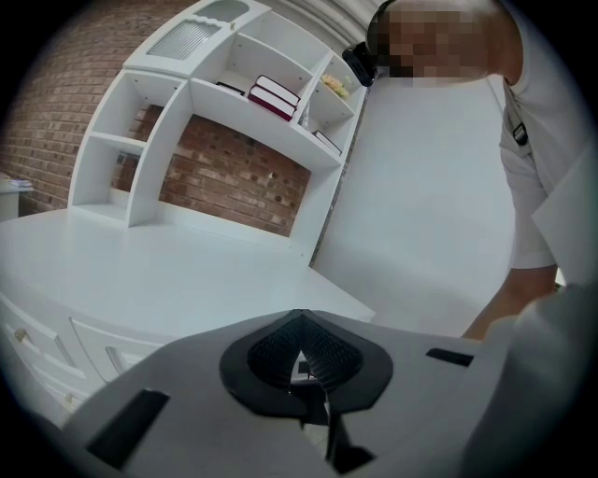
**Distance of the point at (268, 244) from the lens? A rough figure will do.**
77 cm

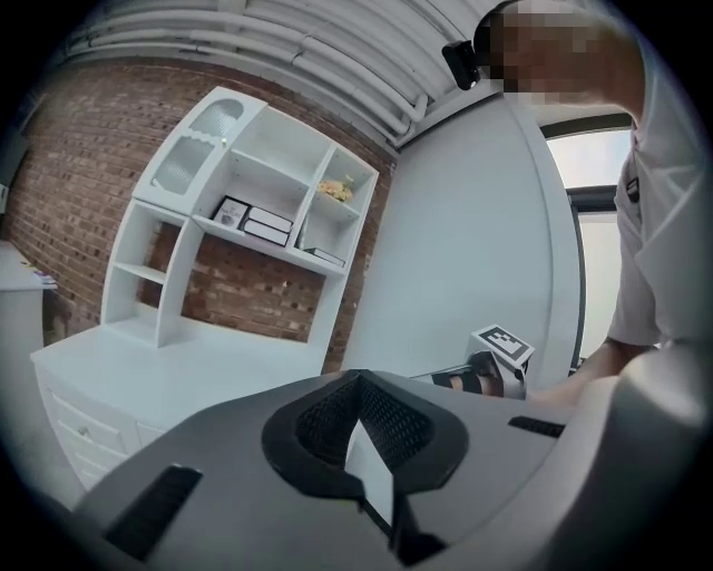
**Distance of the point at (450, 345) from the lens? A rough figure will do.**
68 cm

